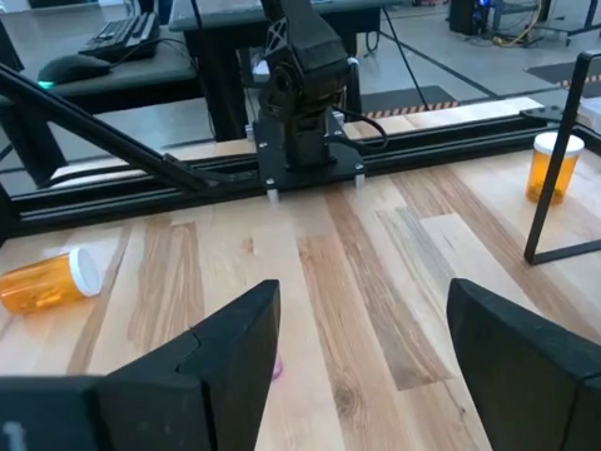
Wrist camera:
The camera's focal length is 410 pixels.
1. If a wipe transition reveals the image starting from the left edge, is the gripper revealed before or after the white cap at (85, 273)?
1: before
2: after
2
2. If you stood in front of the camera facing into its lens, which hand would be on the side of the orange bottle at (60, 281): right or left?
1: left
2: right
2
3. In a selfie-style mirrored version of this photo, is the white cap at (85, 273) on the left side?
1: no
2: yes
1
